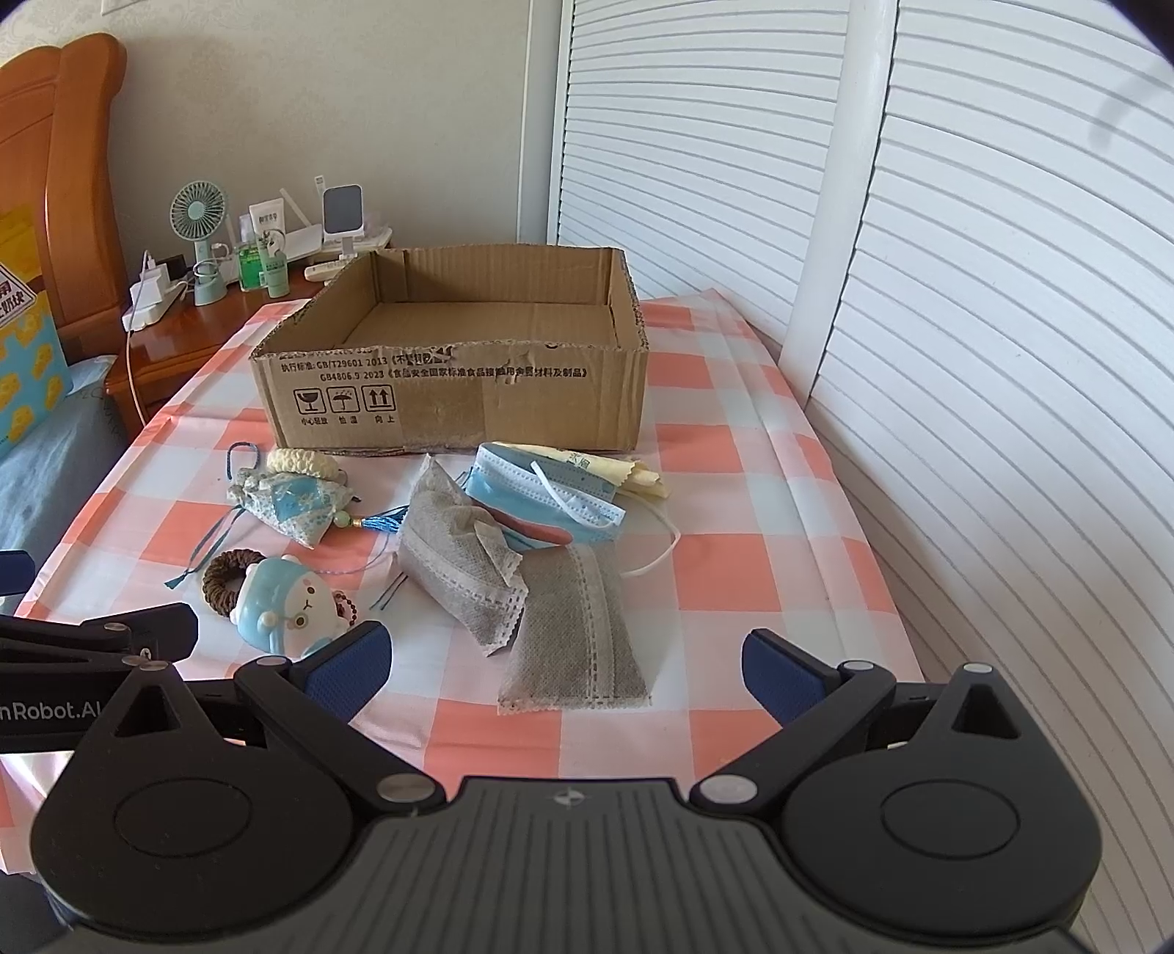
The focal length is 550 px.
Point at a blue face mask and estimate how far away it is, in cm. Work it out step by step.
Pixel: (532, 488)
Opposite edges: (475, 460), (619, 527)
Size in pixels = √((619 − 475)² + (527 − 460)²) = 159 px
Physical size ≈ 8.4 cm
Distance from the camera = focal length × physical size ÷ size in pixels = 550 × 8.4 ÷ 159 = 29.1 cm
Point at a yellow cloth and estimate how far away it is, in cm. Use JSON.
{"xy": [629, 475], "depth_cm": 29.6}
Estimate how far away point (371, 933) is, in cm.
3.4
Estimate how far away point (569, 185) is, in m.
0.931
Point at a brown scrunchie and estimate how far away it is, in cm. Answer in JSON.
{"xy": [230, 568], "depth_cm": 26.1}
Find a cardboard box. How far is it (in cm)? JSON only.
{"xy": [422, 349], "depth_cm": 30.5}
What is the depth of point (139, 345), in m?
0.619
